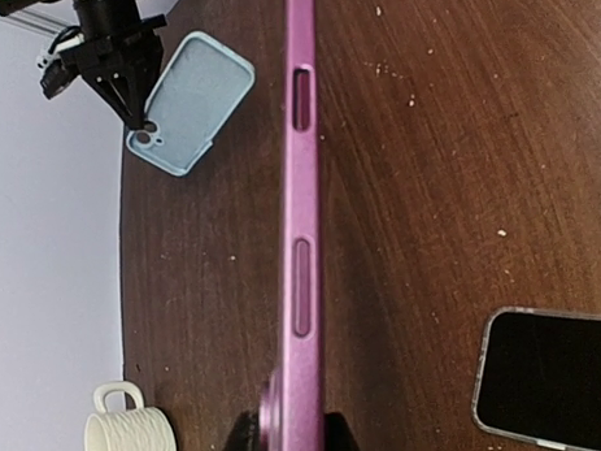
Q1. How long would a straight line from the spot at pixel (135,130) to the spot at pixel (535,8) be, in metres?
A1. 0.367 m

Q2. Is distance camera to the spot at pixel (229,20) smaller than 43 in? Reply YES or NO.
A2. YES

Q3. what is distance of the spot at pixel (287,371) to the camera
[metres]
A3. 0.071 m

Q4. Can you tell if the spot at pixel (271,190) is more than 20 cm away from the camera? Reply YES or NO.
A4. YES

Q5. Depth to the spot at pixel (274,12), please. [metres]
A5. 0.464 m

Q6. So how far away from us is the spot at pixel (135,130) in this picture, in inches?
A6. 15.9 in

